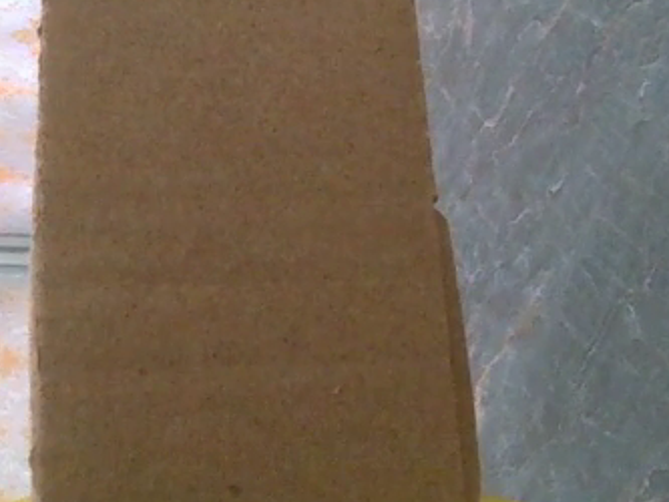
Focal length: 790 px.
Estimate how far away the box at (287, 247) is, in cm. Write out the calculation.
Physical size ≈ 4.0 cm
Edges: (35, 252), (444, 244)
Size in pixels = √((444 − 35)² + (252 − 244)²) = 409 px
Depth = focal length × physical size ÷ size in pixels = 790 × 4.0 ÷ 409 = 7.7 cm
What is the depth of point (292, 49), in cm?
8.2
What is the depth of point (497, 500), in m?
0.09
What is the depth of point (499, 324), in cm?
38.7
